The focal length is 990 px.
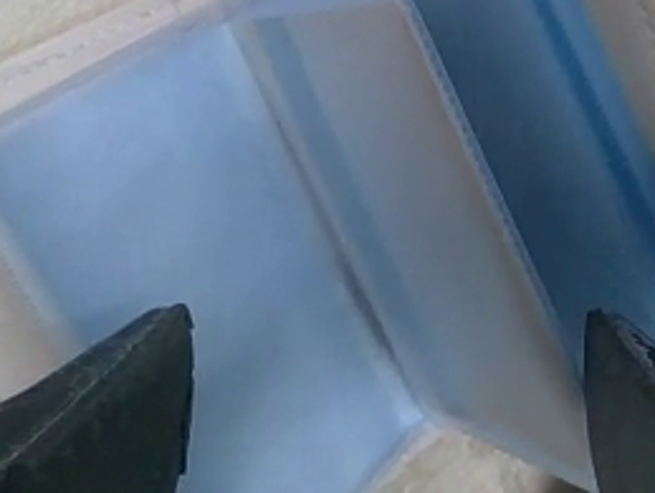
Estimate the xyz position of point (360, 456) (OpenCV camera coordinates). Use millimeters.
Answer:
(7, 41, 199)

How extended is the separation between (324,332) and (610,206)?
73mm

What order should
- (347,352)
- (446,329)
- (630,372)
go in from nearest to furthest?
(630,372) < (446,329) < (347,352)

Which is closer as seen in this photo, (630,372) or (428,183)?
(630,372)

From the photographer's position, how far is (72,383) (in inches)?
4.54

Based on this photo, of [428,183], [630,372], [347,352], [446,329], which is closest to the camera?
[630,372]

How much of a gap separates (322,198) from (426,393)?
0.144 ft

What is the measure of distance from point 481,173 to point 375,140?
0.079 feet

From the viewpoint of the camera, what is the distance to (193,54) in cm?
16.9

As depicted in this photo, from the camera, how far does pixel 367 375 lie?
0.639 feet

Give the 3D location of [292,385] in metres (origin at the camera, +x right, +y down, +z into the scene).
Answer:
(-0.006, 0.026, 0.187)

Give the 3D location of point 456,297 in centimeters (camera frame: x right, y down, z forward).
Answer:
(2.1, 0.8, 16.1)

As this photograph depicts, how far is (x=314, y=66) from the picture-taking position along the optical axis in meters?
0.158

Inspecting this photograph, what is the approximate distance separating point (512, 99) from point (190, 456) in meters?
0.090

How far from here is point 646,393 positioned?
10.7cm

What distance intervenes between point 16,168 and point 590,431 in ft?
0.322

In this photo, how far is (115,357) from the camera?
12.3 centimetres

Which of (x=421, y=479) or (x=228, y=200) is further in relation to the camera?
(x=421, y=479)

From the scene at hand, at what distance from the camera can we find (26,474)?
0.091 metres

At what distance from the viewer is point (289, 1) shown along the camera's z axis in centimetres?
15.8

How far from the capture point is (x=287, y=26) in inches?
6.24
